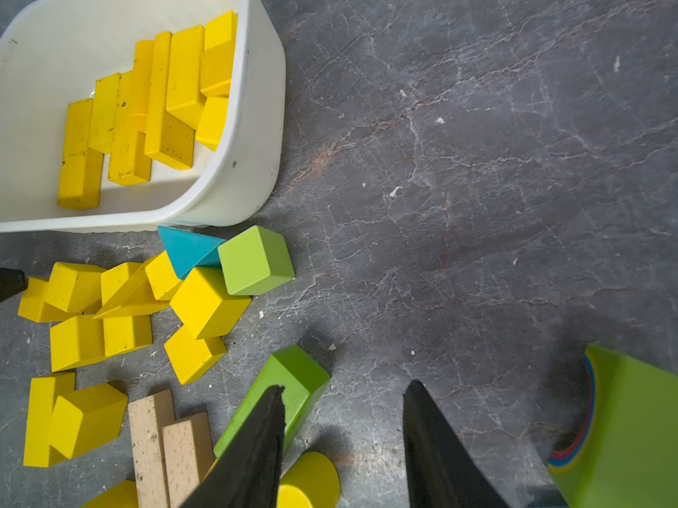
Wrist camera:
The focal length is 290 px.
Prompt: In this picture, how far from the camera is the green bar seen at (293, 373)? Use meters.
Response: 0.151 m.

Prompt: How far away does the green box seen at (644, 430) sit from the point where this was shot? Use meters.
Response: 0.102 m.

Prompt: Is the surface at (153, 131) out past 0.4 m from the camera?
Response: Nope.

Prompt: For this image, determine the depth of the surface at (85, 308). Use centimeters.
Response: 22.4 cm.

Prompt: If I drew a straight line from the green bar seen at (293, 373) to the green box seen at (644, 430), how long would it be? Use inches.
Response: 5.5 in.

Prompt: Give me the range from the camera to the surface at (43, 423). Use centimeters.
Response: 22.4 cm.

